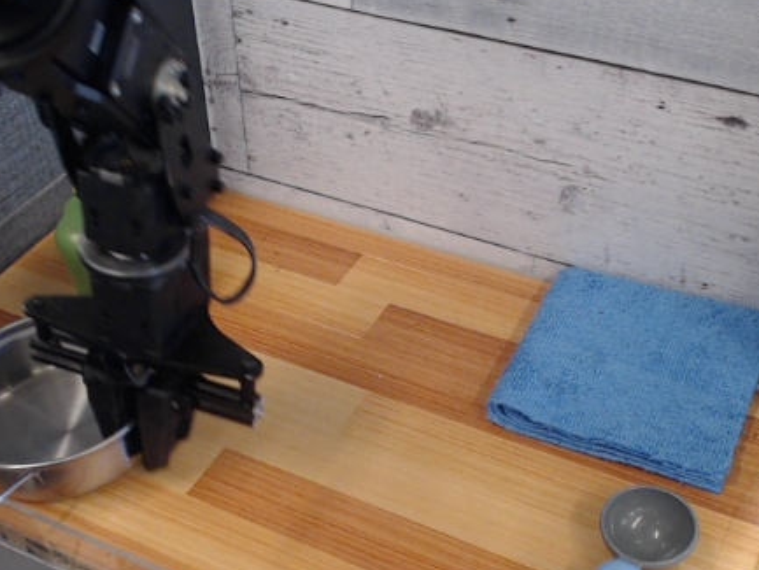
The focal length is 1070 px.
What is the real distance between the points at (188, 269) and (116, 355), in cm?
4.4
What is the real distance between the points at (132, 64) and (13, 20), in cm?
5.8
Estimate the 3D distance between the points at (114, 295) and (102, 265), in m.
0.020
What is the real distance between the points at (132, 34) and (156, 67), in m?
0.020
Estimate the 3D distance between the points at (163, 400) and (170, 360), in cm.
1.8
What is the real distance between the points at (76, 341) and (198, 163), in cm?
11.0
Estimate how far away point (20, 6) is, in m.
0.254
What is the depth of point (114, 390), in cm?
42.9
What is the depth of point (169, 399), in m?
0.420
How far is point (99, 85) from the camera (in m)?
0.310
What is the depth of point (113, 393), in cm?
42.9
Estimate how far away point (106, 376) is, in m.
0.427
